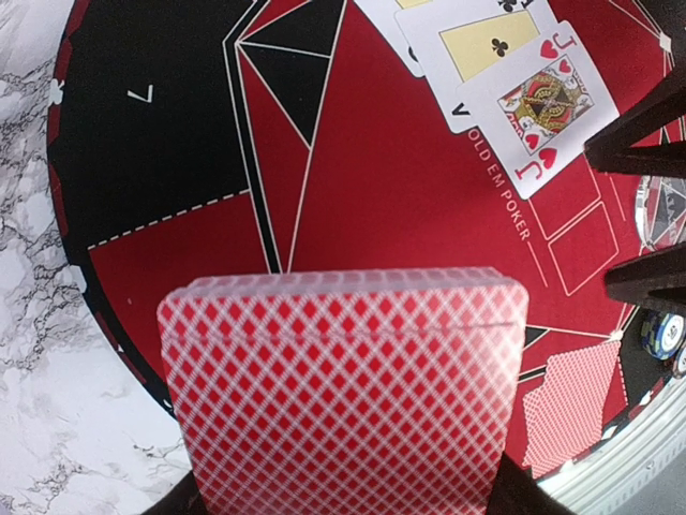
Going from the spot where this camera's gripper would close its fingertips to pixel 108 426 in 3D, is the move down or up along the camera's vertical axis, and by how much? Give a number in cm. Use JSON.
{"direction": "down", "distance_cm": 4.5}

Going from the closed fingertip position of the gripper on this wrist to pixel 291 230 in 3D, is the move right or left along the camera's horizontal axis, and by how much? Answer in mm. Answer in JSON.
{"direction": "left", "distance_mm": 26}

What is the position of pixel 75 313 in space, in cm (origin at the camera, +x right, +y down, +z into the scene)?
(-14.6, 2.6, 15.4)

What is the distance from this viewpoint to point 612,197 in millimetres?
166

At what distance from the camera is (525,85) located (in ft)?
0.484

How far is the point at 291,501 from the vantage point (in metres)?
0.061

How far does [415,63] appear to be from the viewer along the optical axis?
14.2 cm

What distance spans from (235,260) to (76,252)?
8.6 cm

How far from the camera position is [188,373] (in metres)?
0.055

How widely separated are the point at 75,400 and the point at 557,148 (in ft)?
1.004

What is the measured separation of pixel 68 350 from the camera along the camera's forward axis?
6.22 inches

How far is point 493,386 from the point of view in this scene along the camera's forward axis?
0.059 m

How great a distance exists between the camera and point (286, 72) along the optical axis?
0.453ft

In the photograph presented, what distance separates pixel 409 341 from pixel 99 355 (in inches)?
7.21

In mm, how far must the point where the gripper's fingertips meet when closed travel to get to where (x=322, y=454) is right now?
39

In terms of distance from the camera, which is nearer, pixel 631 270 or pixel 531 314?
pixel 631 270

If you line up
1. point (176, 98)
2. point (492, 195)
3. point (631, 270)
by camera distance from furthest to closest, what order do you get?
point (492, 195) > point (176, 98) > point (631, 270)

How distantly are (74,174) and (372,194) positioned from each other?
145mm

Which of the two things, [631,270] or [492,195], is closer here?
[631,270]

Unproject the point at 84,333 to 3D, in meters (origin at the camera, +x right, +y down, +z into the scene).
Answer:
(-0.143, 0.037, 0.157)

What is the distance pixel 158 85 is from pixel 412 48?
115 millimetres

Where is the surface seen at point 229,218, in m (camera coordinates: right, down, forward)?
(-0.052, -0.020, 0.150)

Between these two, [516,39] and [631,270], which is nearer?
[631,270]

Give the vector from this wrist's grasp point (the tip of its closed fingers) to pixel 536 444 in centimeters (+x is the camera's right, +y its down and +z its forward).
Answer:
(12.4, 6.7, 10.7)

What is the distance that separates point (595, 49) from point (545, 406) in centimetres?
21.3

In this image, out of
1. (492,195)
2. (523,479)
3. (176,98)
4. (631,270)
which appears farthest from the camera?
(492,195)

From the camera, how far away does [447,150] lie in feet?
0.500
